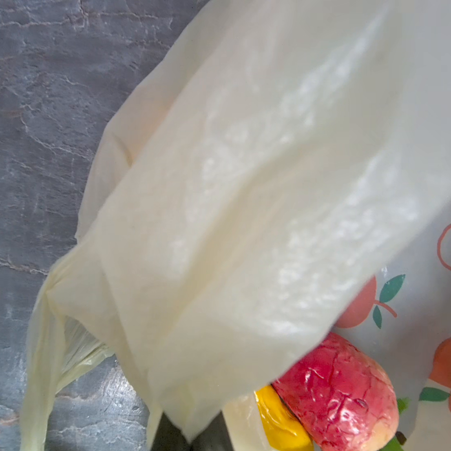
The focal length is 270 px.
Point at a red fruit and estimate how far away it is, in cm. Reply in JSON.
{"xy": [335, 390], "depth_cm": 12.4}
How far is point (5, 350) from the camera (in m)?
0.128
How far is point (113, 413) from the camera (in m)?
0.139
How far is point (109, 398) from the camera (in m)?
0.138
